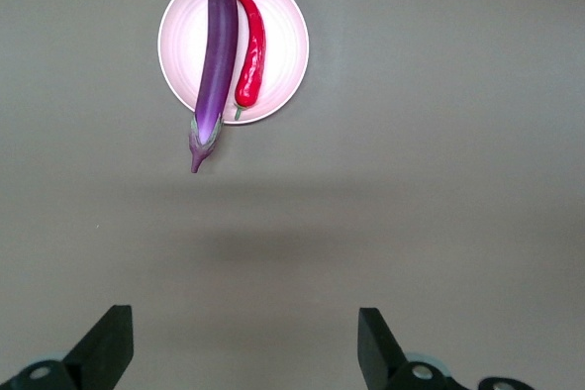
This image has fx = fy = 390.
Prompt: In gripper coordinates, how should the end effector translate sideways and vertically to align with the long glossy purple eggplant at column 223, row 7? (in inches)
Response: 2.0 in left and 9.3 in up

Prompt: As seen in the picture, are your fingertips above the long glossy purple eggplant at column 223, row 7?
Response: No

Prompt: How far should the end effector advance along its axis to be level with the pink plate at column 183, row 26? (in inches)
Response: 14.4 in

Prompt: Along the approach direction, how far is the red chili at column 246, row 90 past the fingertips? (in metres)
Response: 0.360 m

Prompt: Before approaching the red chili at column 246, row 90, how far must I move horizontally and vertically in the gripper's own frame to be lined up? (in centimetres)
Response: 2.3 cm left and 13.6 cm up

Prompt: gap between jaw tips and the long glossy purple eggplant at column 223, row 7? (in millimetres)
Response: 410 mm

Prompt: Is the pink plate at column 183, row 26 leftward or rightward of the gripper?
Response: Left

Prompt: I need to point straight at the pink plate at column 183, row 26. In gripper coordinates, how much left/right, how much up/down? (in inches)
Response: 4.2 in left and 8.8 in up

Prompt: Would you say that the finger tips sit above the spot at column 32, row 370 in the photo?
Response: Yes

